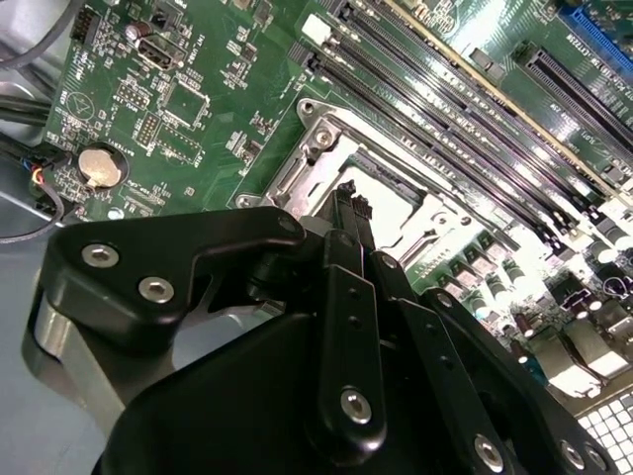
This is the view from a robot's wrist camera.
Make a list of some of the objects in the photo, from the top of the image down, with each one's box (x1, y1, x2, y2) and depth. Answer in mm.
1. black cable: [0, 0, 85, 70], 122 mm
2. blue connector: [560, 7, 633, 83], 143 mm
3. black expansion slot: [346, 11, 594, 212], 150 mm
4. cylindrical capacitor: [125, 22, 152, 43], 147 mm
5. black expansion slot: [332, 38, 578, 230], 153 mm
6. black cable: [0, 40, 56, 99], 182 mm
7. black expansion slot: [516, 47, 633, 166], 146 mm
8. black expansion slot: [310, 56, 559, 245], 159 mm
9. black cable: [0, 108, 46, 127], 188 mm
10. black cable: [0, 182, 64, 244], 180 mm
11. cylindrical capacitor: [606, 228, 633, 251], 185 mm
12. cylindrical capacitor: [589, 241, 618, 263], 189 mm
13. cylindrical capacitor: [506, 267, 529, 288], 202 mm
14. cylindrical capacitor: [489, 281, 511, 307], 207 mm
15. cylindrical capacitor: [470, 297, 492, 320], 212 mm
16. cylindrical capacitor: [570, 302, 588, 320], 205 mm
17. cylindrical capacitor: [513, 313, 534, 337], 220 mm
18. cylindrical capacitor: [510, 340, 529, 364], 229 mm

